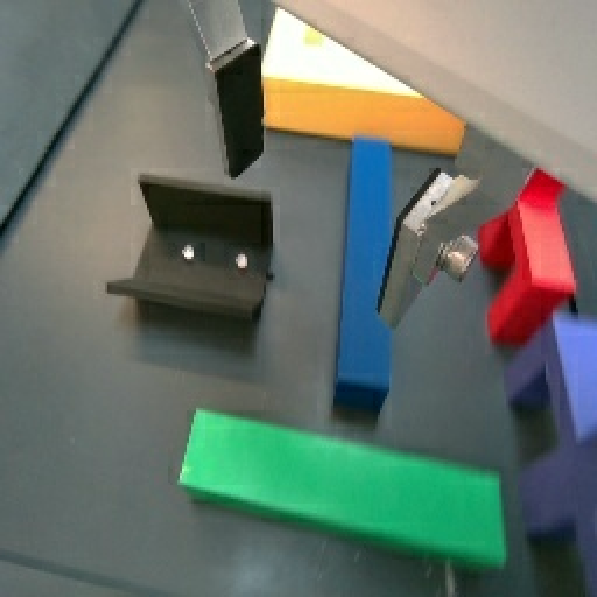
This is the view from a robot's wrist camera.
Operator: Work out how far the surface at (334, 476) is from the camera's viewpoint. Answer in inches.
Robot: 9.0 inches
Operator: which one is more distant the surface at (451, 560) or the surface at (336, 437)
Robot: the surface at (336, 437)
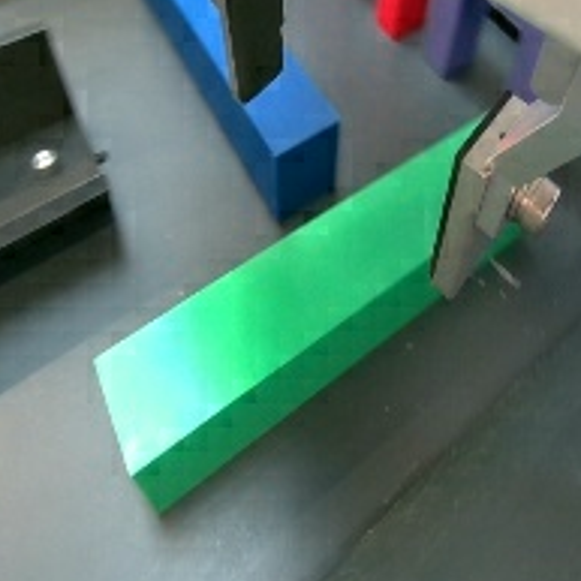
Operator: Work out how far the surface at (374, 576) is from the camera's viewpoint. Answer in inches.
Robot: 6.1 inches
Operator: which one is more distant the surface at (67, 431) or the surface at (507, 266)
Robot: the surface at (507, 266)
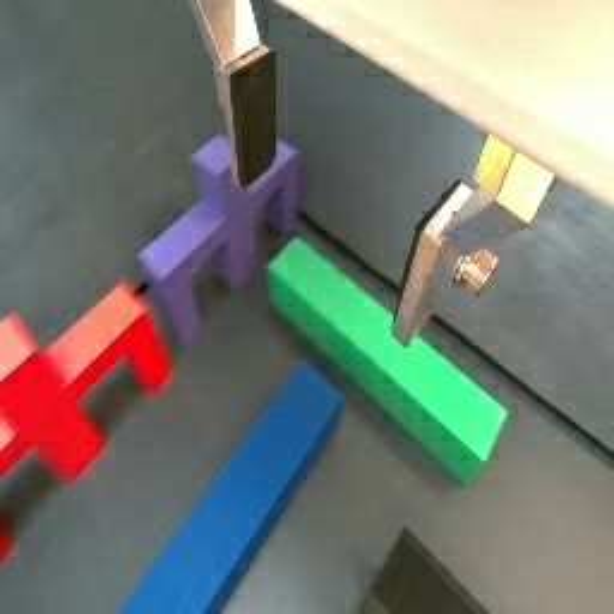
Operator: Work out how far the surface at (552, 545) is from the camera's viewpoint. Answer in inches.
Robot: 10.1 inches
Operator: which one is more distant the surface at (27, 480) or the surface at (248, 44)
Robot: the surface at (27, 480)
